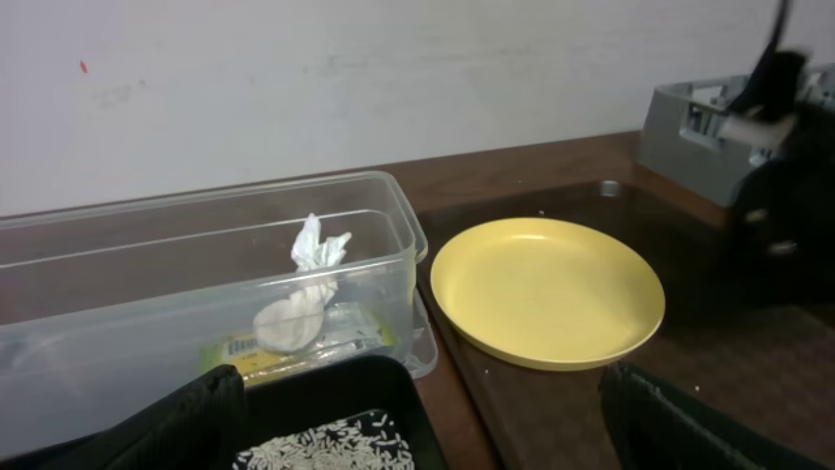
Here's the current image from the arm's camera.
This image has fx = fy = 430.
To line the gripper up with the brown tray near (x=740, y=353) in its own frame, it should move 22.9cm right and 13.5cm down.
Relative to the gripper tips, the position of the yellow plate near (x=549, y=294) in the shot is higher.
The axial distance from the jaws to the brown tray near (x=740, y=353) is 16.3cm.
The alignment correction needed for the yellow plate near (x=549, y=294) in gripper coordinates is 10.9cm right and 13.0cm down.
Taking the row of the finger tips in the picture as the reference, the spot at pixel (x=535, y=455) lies below it.
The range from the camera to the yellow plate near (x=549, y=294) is 35.8cm.
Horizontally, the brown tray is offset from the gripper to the right.
